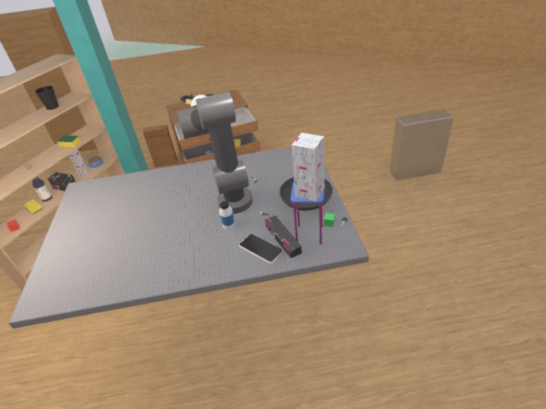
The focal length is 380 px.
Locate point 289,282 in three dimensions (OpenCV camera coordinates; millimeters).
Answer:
(89, 419, 2063)

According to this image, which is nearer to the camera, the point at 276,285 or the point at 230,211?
the point at 230,211

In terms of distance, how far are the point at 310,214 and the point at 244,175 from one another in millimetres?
277

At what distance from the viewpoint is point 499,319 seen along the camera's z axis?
1.789 m

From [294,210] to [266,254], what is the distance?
0.177 meters

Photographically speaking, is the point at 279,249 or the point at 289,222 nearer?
the point at 279,249

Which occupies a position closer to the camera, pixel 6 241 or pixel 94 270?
pixel 94 270

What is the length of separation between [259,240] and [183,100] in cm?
65.9

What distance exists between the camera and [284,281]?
6.793 ft

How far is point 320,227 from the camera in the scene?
1.221 meters

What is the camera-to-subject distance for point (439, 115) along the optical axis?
95.33 inches

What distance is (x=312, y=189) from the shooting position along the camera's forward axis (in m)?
1.119

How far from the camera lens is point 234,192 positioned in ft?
4.576

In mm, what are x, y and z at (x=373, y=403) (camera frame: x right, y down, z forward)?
(406, 806, 1556)

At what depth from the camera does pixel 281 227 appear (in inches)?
51.16

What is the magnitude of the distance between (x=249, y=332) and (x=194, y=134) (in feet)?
3.317

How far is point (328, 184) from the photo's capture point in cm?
143.8

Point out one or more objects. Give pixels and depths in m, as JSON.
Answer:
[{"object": "box", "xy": [283, 237], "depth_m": 1.261}, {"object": "phone", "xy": [261, 248], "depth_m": 1.269}, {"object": "bottle", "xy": [226, 216], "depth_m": 1.328}]
